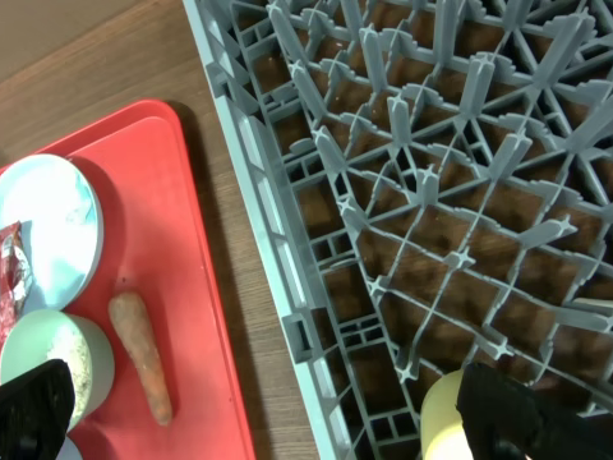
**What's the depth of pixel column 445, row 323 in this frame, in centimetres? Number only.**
32.6

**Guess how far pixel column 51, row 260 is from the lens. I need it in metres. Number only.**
0.429

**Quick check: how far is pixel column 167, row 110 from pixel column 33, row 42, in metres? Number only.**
0.222

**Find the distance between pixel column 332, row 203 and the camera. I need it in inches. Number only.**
14.2

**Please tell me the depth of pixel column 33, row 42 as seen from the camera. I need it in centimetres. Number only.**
46.2

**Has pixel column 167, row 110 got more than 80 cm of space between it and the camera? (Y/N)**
N

